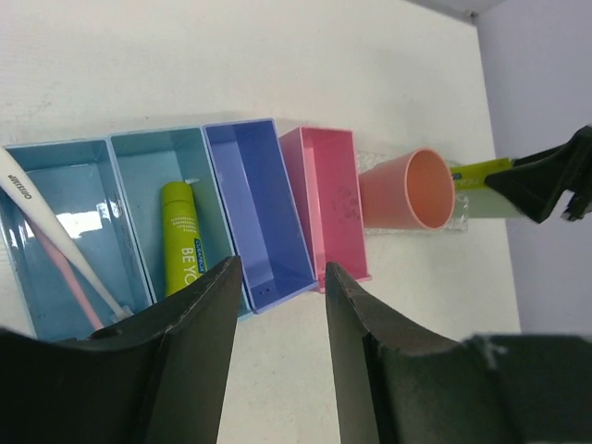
darker blue bin (x, y) = [254, 204]
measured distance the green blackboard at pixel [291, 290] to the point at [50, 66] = Green blackboard not visible
pixel of the white toothbrush = [55, 240]
true distance the point at [97, 53] to the point at [292, 210] = 23 centimeters
estimated depth of the point at [96, 112] = 32 centimeters
